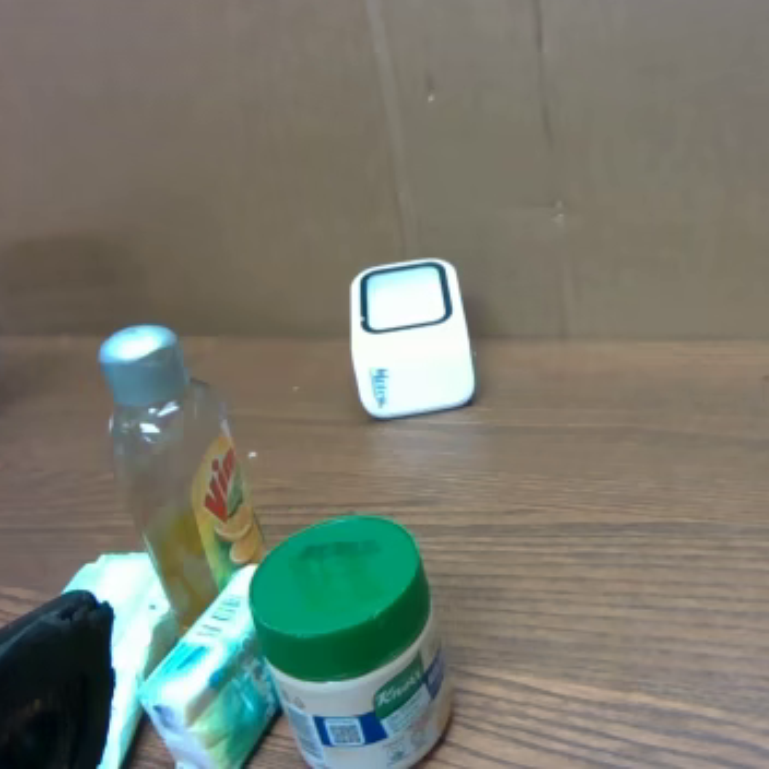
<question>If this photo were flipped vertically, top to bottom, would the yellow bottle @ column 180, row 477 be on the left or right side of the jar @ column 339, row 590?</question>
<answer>Left</answer>
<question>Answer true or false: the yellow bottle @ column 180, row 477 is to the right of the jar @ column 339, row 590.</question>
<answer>False</answer>
